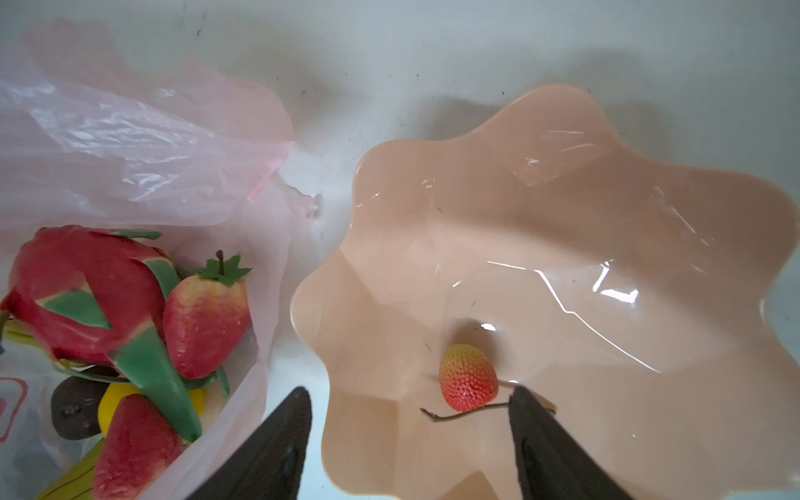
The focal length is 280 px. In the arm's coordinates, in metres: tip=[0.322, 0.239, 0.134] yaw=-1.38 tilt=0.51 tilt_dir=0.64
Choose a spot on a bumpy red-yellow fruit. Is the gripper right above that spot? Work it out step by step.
Bumpy red-yellow fruit: at (468, 377)
Spot straight below the gripper: (441, 313)
Offset right in the image: about 0.019 m
Offset up in the image: about -0.031 m
Image right, in the arm's axes = (cos(yaw), sin(yaw)) = (cos(-1.38), sin(-1.38)) = (0.190, -0.982)
Image up, in the arm's axes = (-sin(yaw), cos(yaw)) = (0.982, 0.190)
Move = offset right * image right + offset up * image up = 0.019 * (0.190, -0.982) + (-0.031) * (0.982, 0.190) = (-0.027, -0.025) m
New position = tip + move = (0.322, 0.239) + (-0.027, -0.025) = (0.295, 0.214) m
Distance to move = sqrt((-0.027)^2 + (-0.025)^2) = 0.037 m
Lined up (within 0.02 m)? 0.037 >= 0.02, so no
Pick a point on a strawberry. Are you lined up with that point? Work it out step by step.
Strawberry: at (143, 445)
Spot straight below the gripper: (441, 313)
Offset right in the image: about -0.199 m
Offset up in the image: about -0.080 m
Image right, in the arm's axes = (cos(yaw), sin(yaw)) = (cos(-1.38), sin(-1.38)) = (0.190, -0.982)
Image up, in the arm's axes = (-sin(yaw), cos(yaw)) = (0.982, 0.190)
Move = offset right * image right + offset up * image up = -0.199 * (0.190, -0.982) + (-0.080) * (0.982, 0.190) = (-0.116, 0.180) m
New position = tip + move = (0.322, 0.239) + (-0.116, 0.180) = (0.206, 0.419) m
Distance to move = sqrt((-0.116)^2 + 0.180^2) = 0.214 m
Lined up (within 0.02 m)? 0.214 >= 0.02, so no
